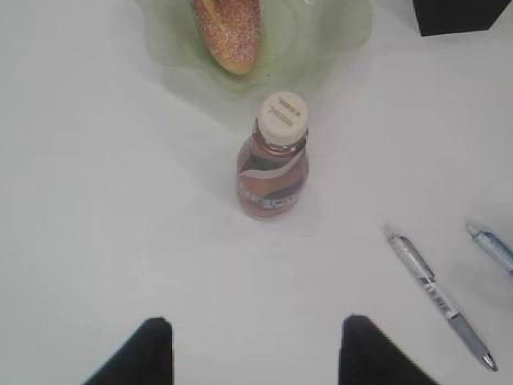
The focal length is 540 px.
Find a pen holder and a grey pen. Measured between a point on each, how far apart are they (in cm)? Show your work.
Pen holder: at (457, 0), depth ≈ 49.5 cm
Grey pen: at (403, 247), depth ≈ 48.2 cm
Difference across the image ≈ 23.0 cm
Depth difference = 49.5 - 48.2 = 1.3 cm
Total distance = √(difference across the image² + depth difference²) = √(23.0² + 1.3²) = 23.0 cm
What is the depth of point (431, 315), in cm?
46.8
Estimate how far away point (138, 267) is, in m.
0.47
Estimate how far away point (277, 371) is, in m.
0.45
